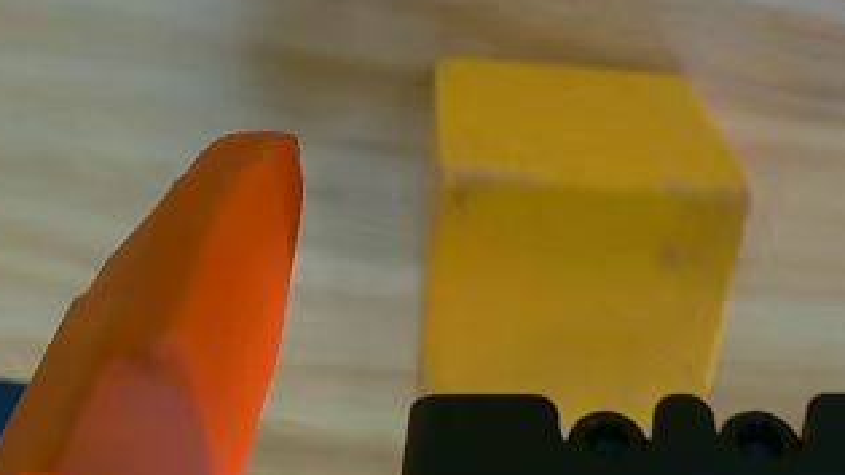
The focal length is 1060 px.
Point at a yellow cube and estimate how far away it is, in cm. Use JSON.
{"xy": [591, 199], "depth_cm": 12.5}
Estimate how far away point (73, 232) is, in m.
0.167
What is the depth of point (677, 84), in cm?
16.5
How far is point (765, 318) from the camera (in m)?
0.189
